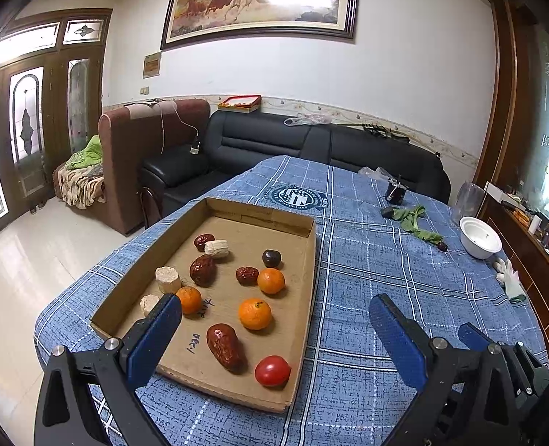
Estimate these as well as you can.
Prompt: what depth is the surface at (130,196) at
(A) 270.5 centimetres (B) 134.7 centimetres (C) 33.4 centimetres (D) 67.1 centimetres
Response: (B)

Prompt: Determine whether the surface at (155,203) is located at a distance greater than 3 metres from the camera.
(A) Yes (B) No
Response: (B)

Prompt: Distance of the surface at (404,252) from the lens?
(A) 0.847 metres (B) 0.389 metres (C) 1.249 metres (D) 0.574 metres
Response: (B)

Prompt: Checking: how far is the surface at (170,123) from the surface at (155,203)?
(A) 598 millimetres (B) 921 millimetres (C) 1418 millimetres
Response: (A)

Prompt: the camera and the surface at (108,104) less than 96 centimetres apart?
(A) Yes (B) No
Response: (B)

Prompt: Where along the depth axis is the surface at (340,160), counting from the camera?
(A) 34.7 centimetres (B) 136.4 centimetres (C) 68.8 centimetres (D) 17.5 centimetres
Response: (B)

